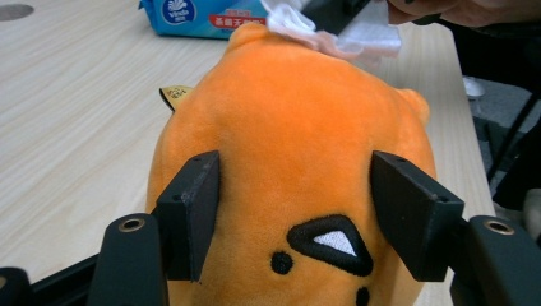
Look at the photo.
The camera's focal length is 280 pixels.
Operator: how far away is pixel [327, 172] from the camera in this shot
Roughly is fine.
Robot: Roughly 9 cm from the viewpoint.
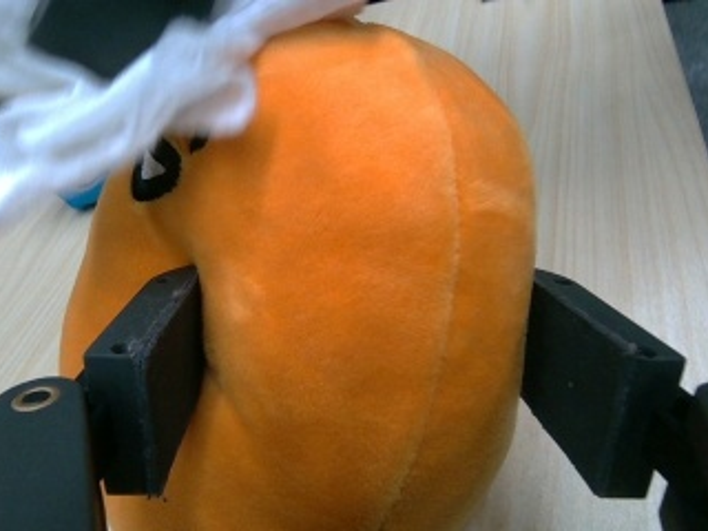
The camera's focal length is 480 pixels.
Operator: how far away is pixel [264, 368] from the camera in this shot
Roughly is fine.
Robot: Roughly 7 cm from the viewpoint.
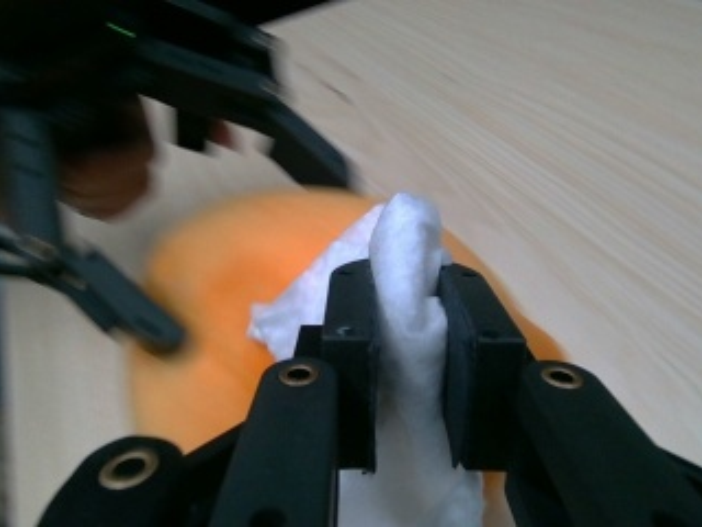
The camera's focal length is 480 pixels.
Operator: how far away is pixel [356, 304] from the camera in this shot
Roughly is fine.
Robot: Roughly 8 cm from the viewpoint.
